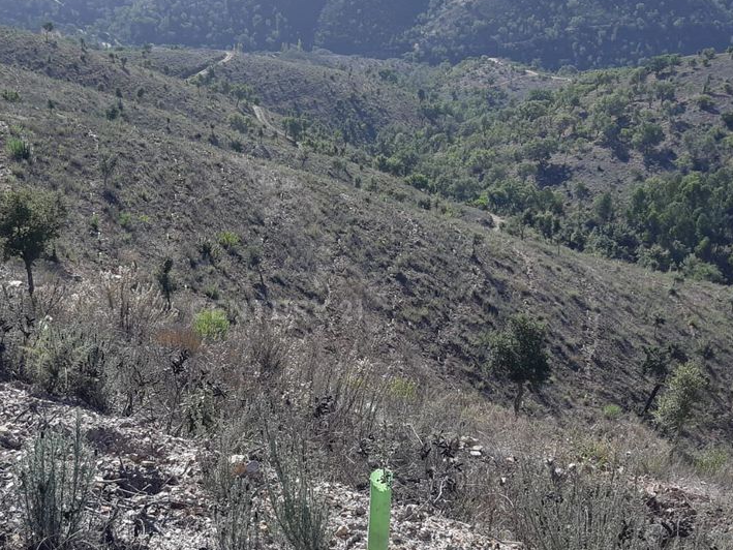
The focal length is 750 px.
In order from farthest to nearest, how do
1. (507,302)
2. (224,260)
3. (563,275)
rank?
(563,275) → (507,302) → (224,260)

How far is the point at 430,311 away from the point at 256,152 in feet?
76.8

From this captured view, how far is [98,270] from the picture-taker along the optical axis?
63.5ft

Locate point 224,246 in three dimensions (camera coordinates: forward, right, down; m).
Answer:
(25.93, -4.99, -0.99)

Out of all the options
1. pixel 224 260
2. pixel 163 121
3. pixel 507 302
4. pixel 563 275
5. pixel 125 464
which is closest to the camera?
pixel 125 464

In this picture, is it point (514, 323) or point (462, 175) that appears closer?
point (514, 323)

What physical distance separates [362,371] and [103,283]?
19.7 feet

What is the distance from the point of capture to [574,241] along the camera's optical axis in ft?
193

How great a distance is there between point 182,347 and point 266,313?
13.6m

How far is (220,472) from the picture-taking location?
4444mm

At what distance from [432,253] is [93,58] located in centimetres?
3886

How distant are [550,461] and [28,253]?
10.6 meters

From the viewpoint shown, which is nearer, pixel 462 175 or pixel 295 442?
pixel 295 442

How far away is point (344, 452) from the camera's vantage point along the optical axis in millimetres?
5780

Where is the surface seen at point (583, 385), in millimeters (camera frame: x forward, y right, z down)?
(27424, 7592, 3935)

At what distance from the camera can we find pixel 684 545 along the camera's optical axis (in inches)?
185

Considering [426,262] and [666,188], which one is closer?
[426,262]

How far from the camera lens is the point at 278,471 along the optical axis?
419 centimetres

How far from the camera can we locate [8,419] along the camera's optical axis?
5.08m

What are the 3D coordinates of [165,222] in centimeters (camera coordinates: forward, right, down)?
(2618, -717, -186)

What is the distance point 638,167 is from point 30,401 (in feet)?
245

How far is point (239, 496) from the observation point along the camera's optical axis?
4.15 metres

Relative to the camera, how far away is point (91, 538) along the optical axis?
373 centimetres
